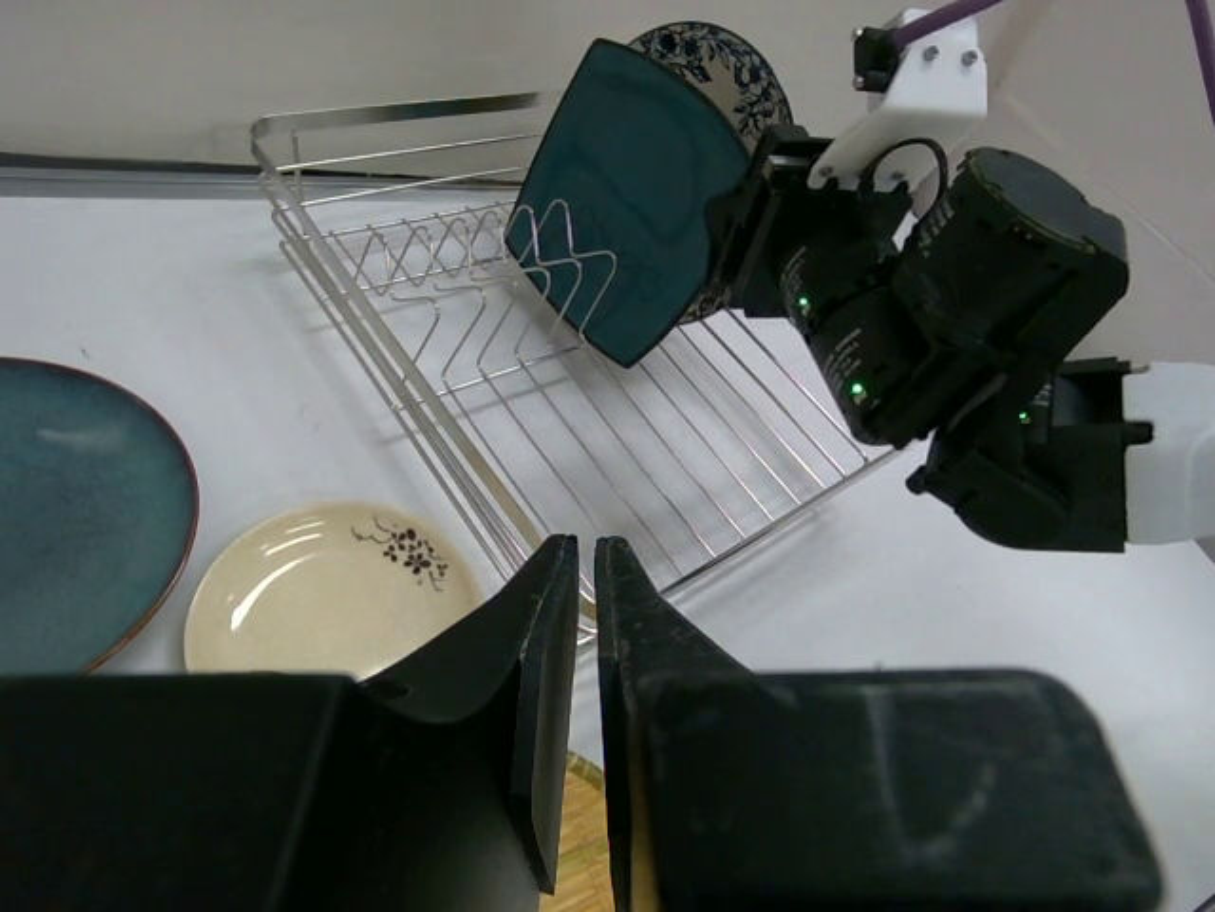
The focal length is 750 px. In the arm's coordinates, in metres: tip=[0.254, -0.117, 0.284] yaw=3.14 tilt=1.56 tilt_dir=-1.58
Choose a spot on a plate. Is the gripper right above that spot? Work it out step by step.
Plate: pixel (335, 588)
Going straight down, the gripper lands at: (436, 845)
Gap right in the picture ~ -0.075 m
Gap up in the picture ~ 0.126 m
Picture right, in the arm's axes = (cos(yaw), sin(yaw)) = (cos(3.14), sin(3.14)) = (-1.000, 0.002)
Picture up, in the arm's axes = (-sin(yaw), cos(yaw)) = (-0.002, -1.000)
Move = gap right * picture right + gap up * picture up = -0.075 * (-1.000, 0.002) + 0.126 * (-0.002, -1.000) = (0.075, -0.126) m
Target = tip + move = (0.254, -0.117) + (0.075, -0.126) = (0.329, -0.243) m
Length of the move = sqrt(0.075**2 + (-0.126)**2) = 0.147 m
Lined up (within 0.02 m)? 0.147 >= 0.02, so no
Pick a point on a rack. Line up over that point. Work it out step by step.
Rack: pixel (693, 451)
Going straight down, the gripper lands at: (436, 845)
Gap right in the picture ~ 0.155 m
Gap up in the picture ~ 0.284 m
Picture right, in the arm's axes = (cos(yaw), sin(yaw)) = (cos(3.14), sin(3.14)) = (-1.000, 0.002)
Picture up, in the arm's axes = (-sin(yaw), cos(yaw)) = (-0.002, -1.000)
Move = gap right * picture right + gap up * picture up = 0.155 * (-1.000, 0.002) + 0.284 * (-0.002, -1.000) = (-0.156, -0.284) m
Target = tip + move = (0.254, -0.117) + (-0.156, -0.284) = (0.098, -0.401) m
Length of the move = sqrt((-0.156)**2 + (-0.284)**2) = 0.324 m
Lined up already (within 0.02 m)? 0.324 >= 0.02, so no
